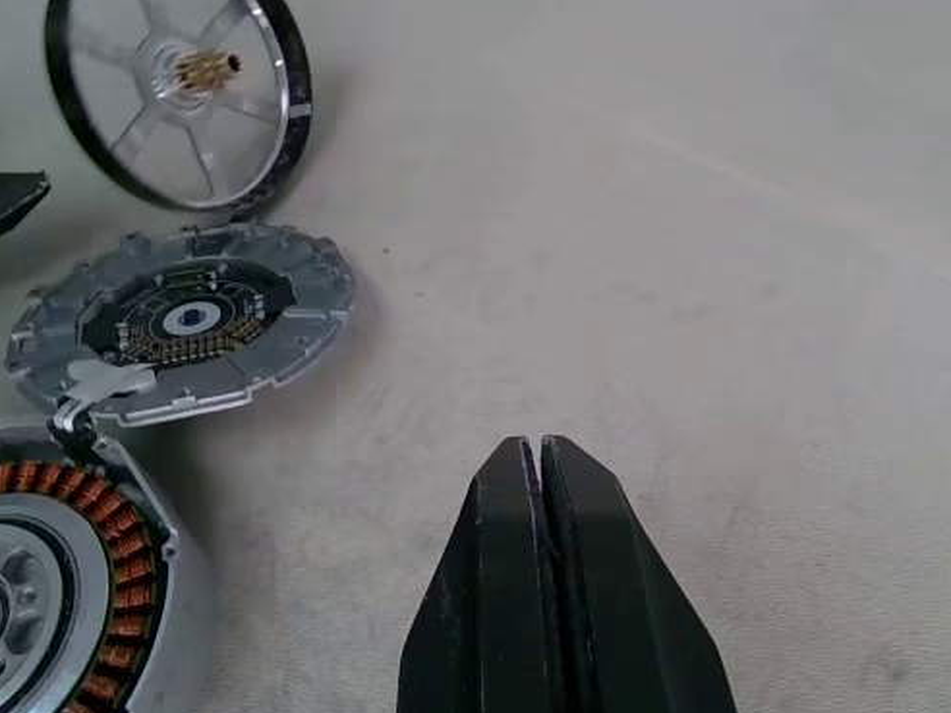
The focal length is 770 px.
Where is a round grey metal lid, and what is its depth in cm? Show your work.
Position in the image: (171, 327)
Endpoints: (7, 344), (351, 305)
Size in pixels = √((351 - 7)² + (344 - 305)²) = 346 px
True size ≈ 8.6 cm
Distance = focal length · true size / size in pixels = 770 · 8.6 / 346 = 19.1 cm
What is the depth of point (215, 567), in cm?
17.4
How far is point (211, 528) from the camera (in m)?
0.180
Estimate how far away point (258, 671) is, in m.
0.159
